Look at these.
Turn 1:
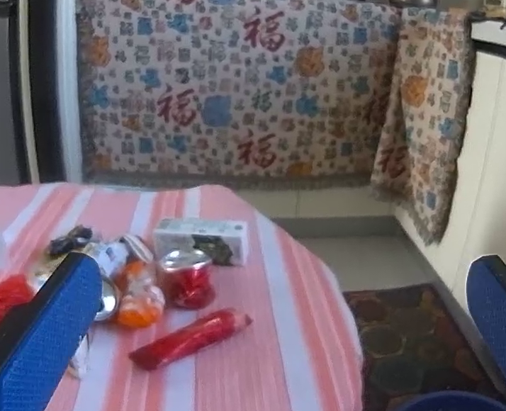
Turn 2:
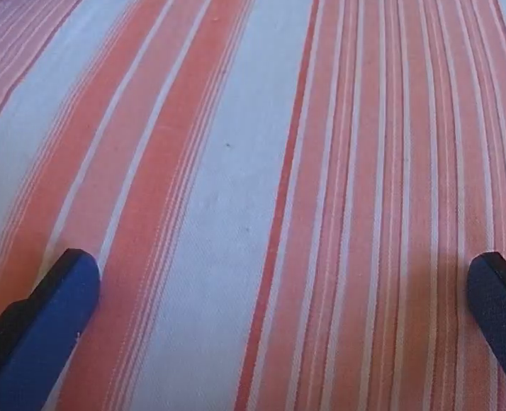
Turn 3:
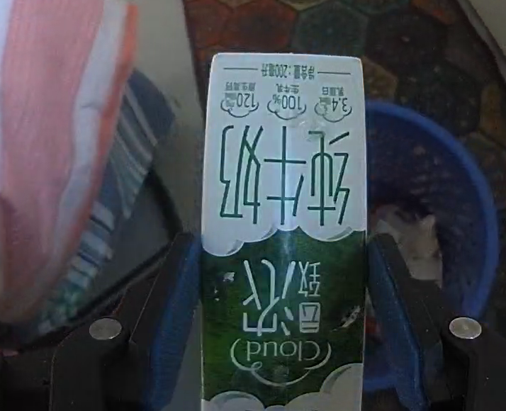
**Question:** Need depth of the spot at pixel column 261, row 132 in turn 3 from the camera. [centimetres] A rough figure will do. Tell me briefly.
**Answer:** Close to 12 cm.

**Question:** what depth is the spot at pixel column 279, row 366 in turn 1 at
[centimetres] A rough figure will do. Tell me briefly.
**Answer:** About 41 cm from the camera.

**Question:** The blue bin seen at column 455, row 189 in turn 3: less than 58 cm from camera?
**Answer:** yes

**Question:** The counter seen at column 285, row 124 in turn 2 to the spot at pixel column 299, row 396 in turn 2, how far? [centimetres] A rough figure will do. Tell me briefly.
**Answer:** Roughly 8 cm.

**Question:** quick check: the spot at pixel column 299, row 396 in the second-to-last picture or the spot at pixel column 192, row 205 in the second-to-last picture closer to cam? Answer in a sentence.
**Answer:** It's the spot at pixel column 299, row 396 in the second-to-last picture.

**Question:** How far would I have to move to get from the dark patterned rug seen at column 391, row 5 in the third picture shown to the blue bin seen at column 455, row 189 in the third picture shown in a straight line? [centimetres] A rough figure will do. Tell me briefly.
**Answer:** About 43 cm, straight-line.

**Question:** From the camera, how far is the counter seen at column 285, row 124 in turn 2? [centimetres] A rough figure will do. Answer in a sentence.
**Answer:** The counter seen at column 285, row 124 in turn 2 sits about 14 cm away.

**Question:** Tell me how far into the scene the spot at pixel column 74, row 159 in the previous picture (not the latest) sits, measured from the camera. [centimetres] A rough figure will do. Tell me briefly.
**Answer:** Approximately 14 cm.

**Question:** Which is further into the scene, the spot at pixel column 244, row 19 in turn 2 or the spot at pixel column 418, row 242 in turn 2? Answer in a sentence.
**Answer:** The spot at pixel column 244, row 19 in turn 2 is deeper.

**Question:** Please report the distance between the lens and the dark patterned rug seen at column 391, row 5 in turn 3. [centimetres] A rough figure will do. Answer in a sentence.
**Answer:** I'd estimate 65 cm.

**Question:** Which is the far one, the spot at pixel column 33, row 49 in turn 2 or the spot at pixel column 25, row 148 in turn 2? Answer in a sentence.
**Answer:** The more distant is the spot at pixel column 33, row 49 in turn 2.

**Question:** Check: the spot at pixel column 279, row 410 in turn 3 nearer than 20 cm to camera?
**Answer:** yes

